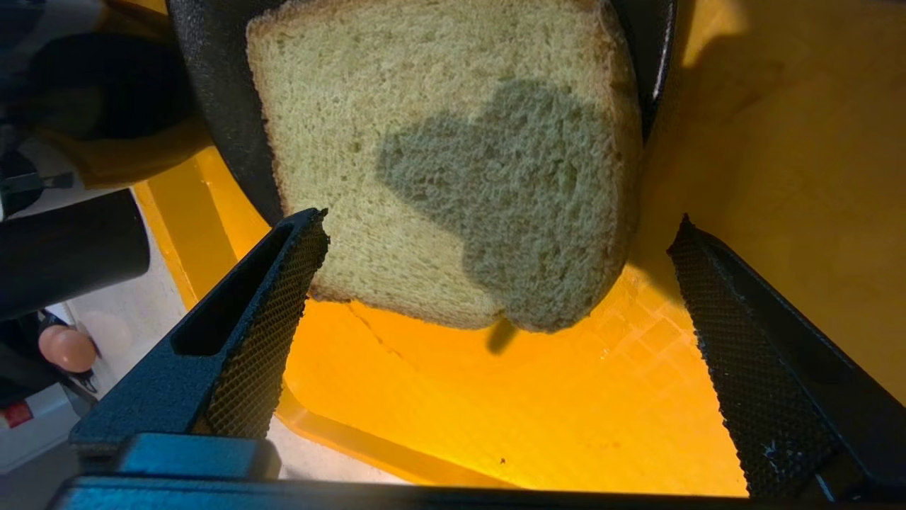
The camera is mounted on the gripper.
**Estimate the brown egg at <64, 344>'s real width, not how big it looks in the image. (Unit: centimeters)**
4.7 centimeters

